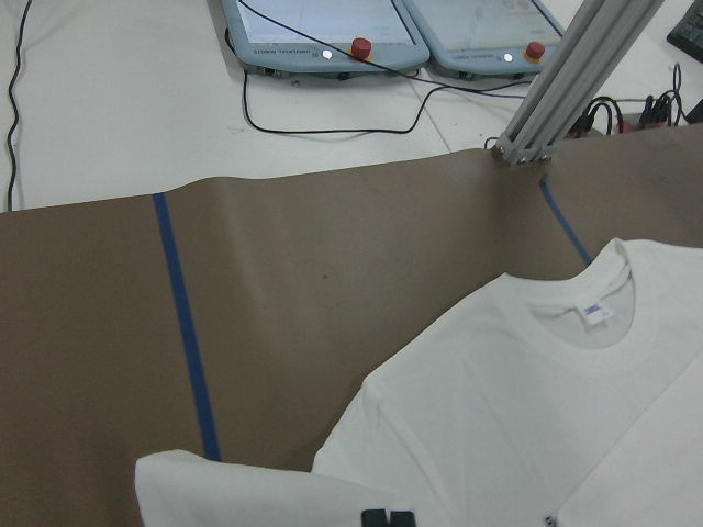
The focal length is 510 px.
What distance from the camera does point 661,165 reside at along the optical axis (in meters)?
0.652

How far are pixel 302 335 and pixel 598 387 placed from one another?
263 millimetres

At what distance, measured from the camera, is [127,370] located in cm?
36.3

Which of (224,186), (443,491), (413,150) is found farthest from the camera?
(413,150)

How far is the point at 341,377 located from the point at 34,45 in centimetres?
61.0

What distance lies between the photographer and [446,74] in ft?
2.692

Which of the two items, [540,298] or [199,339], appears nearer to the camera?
[199,339]

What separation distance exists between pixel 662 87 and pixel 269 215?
88.4 centimetres

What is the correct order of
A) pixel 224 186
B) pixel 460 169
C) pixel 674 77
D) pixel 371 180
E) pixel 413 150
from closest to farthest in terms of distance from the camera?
1. pixel 224 186
2. pixel 371 180
3. pixel 460 169
4. pixel 413 150
5. pixel 674 77

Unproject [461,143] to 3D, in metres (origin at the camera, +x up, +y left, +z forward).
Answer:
(0.181, -0.161, 0.749)

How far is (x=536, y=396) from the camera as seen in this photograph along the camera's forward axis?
427 millimetres

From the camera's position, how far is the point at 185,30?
0.747m

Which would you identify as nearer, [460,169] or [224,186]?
[224,186]

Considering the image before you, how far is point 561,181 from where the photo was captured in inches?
23.13

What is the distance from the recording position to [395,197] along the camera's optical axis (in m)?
0.515

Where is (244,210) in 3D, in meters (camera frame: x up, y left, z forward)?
(0.051, 0.097, 0.461)

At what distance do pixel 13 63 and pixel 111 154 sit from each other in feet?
0.638

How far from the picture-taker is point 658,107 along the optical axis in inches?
31.97

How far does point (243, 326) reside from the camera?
0.401 m

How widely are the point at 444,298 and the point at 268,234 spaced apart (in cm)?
16.8

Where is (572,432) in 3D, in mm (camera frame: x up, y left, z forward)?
(-135, -180, 417)

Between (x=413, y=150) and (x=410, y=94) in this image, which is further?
(x=410, y=94)

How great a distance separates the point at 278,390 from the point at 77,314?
0.158 m
